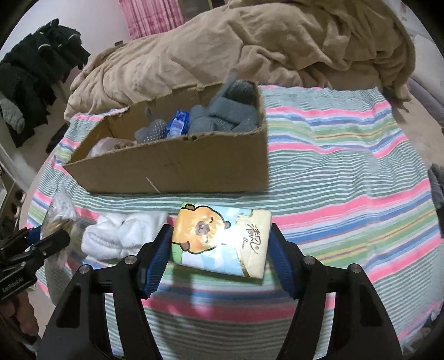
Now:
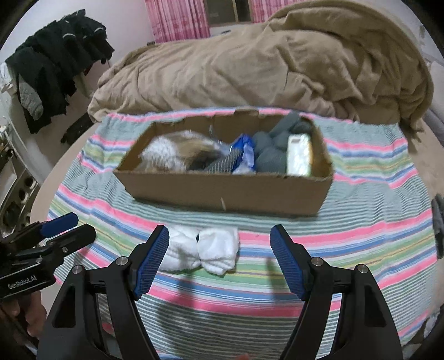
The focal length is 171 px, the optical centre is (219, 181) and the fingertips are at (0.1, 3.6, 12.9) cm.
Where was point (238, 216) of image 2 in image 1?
[171, 199]
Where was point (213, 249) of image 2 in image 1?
[131, 235]
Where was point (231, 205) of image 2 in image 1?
[166, 187]
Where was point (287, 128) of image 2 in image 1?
[223, 92]
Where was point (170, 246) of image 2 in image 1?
[96, 233]
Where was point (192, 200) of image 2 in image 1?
[129, 185]
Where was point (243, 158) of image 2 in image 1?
[170, 131]
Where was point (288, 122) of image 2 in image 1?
[225, 87]
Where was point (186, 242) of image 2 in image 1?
[108, 228]
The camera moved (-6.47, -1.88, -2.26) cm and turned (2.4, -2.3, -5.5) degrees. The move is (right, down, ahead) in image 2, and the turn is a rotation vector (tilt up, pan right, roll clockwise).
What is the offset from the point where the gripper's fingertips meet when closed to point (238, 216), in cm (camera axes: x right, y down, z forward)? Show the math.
Match in image 1: (171, 199)
Lens distortion: small
With the camera's turn undone = (171, 199) rotated by (-2.4, 2.3, 5.5) degrees = (176, 202)
Parallax in x = 176 − 238 = -62 px
Pixels from centre = 176 − 219 = -43 px
Depth = (focal length × move right − pixels from centre × move ahead) / parallax = (171 × (-6.47) − (-43) × (-2.26)) / (-62) = (-1106.37 − 97.18) / (-62) = -1203.55 / (-62) = 19.4 cm
Right of the camera = (x − centre x) × depth / focal length = (238 − 219) × 19.4 / 171 = 2.2 cm
Down from the camera = (y − centre y) × depth / focal length = (216 − 181) × 19.4 / 171 = 4.0 cm
Offset = (right, down, depth) − fingertips = (2.2, 4.0, 19.4) − (0.1, 3.6, 12.9) = (2.1, 0.4, 6.5) cm
If I closed now, would that point be between the fingertips? no
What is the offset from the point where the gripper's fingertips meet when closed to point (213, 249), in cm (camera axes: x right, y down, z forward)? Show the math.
Match in image 1: (131, 235)
Lens distortion: too large to triangulate
Depth by eye ≈ 14.4 cm
Right of the camera ≈ -0.6 cm
Down from the camera ≈ 6.0 cm
Offset = (right, down, depth) − fingertips = (-0.6, 6.0, 14.4) − (0.1, 3.6, 12.9) = (-0.7, 2.4, 1.5) cm
If I closed now, would that point be between the fingertips? no
